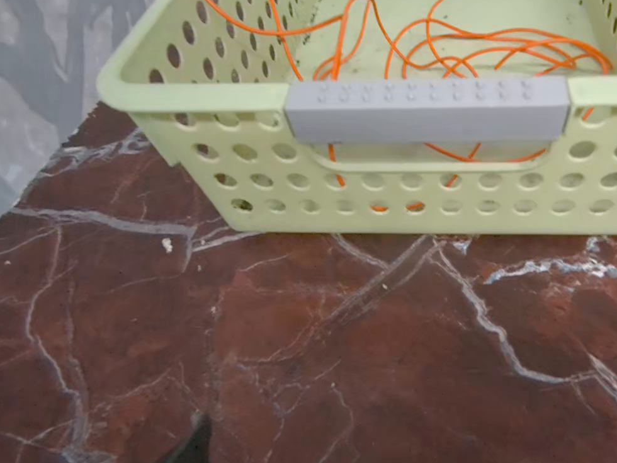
Of point (529,192) and point (239,179), is the latter farther from the camera? Yes or no? -> Yes
Please tell me the depth of point (358,266) as seen from the camera. -> 187 millimeters
If I'm looking through this camera, how far away is point (354,84)? -> 122 millimeters
For point (19,299) and point (473,234), which is farther from the camera? -> Point (19,299)
What's the camera's distance to point (293,65)? -> 272 millimeters
